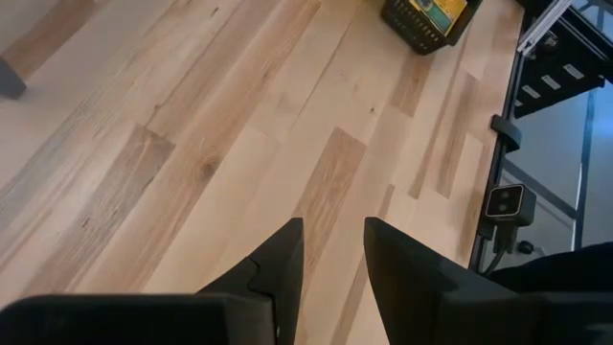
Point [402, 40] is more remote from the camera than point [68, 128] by seventeen centimetres.
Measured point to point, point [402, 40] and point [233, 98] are twenty-seven centimetres apart.
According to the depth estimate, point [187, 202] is twenty-nine centimetres from the camera.
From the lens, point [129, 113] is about twenty-nine centimetres away.
